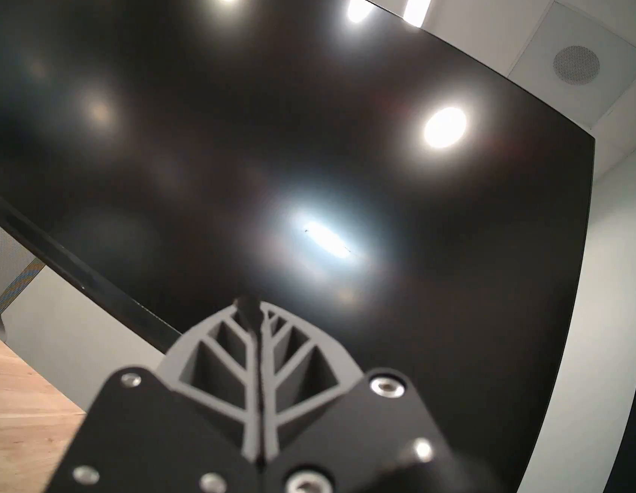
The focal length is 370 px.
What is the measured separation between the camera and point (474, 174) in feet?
0.945

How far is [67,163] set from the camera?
21.1 centimetres

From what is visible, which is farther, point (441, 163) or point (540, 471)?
point (540, 471)

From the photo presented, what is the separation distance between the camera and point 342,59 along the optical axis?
0.970ft

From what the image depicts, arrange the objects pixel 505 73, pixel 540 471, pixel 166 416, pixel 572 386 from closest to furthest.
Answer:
pixel 166 416, pixel 540 471, pixel 572 386, pixel 505 73

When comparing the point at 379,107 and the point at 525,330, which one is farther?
the point at 379,107

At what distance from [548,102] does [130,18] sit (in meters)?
2.463

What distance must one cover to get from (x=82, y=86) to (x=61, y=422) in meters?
0.546

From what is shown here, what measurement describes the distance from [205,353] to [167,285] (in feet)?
0.400

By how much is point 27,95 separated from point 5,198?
86mm

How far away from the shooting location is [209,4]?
0.282 meters

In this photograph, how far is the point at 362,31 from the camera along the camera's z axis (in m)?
0.297

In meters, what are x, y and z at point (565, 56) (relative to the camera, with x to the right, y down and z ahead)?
(1.347, -0.975, 1.802)

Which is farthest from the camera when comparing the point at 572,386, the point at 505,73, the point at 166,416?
the point at 505,73

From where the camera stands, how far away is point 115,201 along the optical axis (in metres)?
0.212

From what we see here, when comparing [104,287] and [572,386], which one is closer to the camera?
[104,287]

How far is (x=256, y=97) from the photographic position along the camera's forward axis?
26.3 centimetres

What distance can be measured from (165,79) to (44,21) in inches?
5.12

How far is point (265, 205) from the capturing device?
0.756 ft

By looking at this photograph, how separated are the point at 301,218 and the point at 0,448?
430mm

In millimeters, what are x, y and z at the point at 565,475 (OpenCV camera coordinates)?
(976, 889, 1316)

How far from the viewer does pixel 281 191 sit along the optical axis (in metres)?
0.237

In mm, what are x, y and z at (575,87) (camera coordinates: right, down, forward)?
(1467, -851, 1922)
